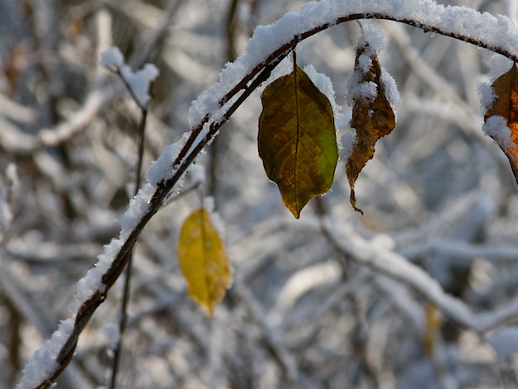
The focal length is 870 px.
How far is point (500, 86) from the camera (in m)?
0.34
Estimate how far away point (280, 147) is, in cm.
34.6
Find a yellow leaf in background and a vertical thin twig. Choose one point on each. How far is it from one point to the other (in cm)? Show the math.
Yellow leaf in background: pixel (204, 261), depth ≈ 44.5 cm
Vertical thin twig: pixel (129, 267), depth ≈ 43.1 cm
Gap across the image ≈ 3.5 cm
Depth gap = 44.5 - 43.1 = 1.4 cm
Total distance = √(gap across the image² + depth gap²) = √(3.5² + 1.4²) = 3.8 cm
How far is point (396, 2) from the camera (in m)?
0.33
